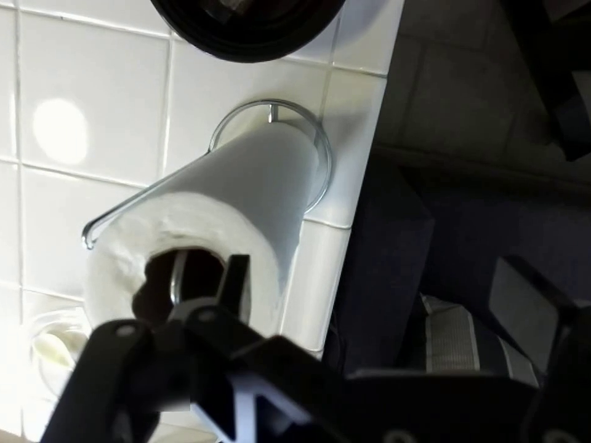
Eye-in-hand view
Input: For this image, determine the depth of the roll near x=264, y=163.
Output: Its depth is about 262 millimeters.
Input: What distance separates the point at x=139, y=75 from the camera?
Output: The point at x=139, y=75 sits about 441 millimeters away.
Input: Checking: how far is the point at x=192, y=316 from my camera right now?
Output: I'd estimate 113 millimeters.
Input: is the point at x=144, y=48 nearer to camera compared to the point at x=194, y=207
Output: Nope.
Input: Which has the larger distance to the camera, the point at x=485, y=55 or the point at x=194, y=203?
Output: The point at x=485, y=55 is farther.
